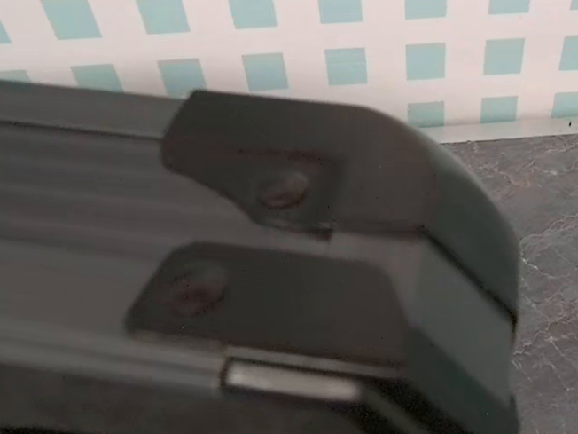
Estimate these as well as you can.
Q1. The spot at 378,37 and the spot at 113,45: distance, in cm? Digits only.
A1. 18.9

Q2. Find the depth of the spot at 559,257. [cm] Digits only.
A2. 35.6

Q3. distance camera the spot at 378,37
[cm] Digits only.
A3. 43.6

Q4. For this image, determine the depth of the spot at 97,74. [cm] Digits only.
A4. 48.0

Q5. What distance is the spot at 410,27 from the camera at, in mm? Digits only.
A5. 429

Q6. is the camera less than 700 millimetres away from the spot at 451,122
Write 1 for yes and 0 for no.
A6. 1

